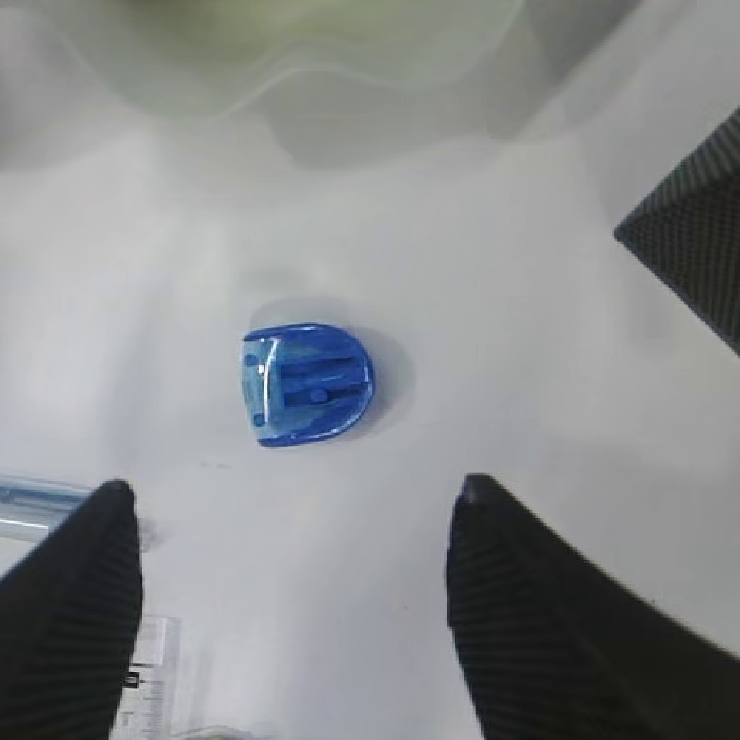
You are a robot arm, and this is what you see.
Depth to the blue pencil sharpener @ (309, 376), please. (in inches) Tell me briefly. The camera is separated from the blue pencil sharpener @ (309, 376) by 9.0 in.
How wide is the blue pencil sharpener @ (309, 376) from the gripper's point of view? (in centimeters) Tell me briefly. The blue pencil sharpener @ (309, 376) measures 4.0 cm across.
